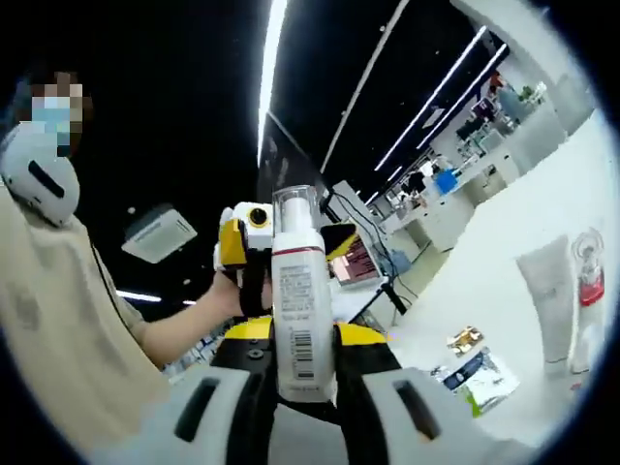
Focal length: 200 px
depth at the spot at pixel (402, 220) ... 338.3 cm
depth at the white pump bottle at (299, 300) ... 9.5 cm
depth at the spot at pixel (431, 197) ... 249.3 cm
